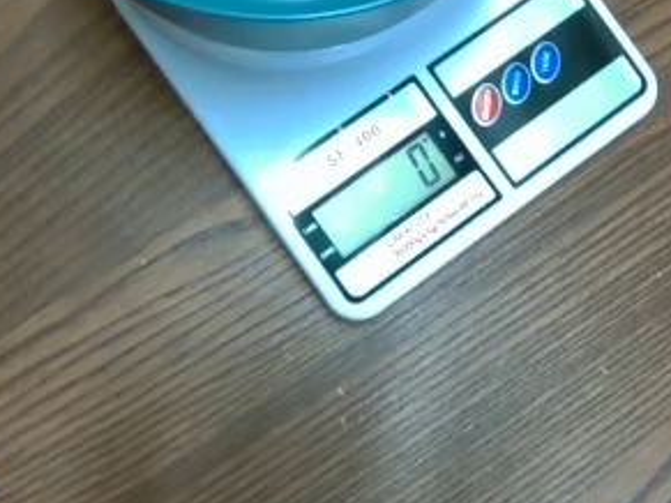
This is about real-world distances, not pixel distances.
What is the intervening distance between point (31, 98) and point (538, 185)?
0.198 metres

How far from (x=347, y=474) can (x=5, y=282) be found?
0.473 ft

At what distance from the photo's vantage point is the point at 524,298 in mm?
283

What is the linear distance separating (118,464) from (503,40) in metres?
0.209

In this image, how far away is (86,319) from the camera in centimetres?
28.0

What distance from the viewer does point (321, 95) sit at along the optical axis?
269 mm

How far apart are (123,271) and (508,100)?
15.7 cm

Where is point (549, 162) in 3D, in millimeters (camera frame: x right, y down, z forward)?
(79, -33, 275)

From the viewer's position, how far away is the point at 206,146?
0.290 metres

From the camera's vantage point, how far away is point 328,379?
27.8 cm

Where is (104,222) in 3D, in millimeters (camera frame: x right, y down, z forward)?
(-87, -11, 285)

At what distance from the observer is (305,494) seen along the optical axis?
0.894 feet

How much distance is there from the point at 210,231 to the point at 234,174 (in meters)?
0.024

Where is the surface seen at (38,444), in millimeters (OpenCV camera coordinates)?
(-106, 69, 274)

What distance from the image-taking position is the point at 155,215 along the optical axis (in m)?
0.286

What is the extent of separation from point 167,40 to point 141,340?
0.110m

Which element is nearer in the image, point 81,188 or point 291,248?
point 291,248

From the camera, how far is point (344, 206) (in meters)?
0.268

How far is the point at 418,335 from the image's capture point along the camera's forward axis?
11.05 inches
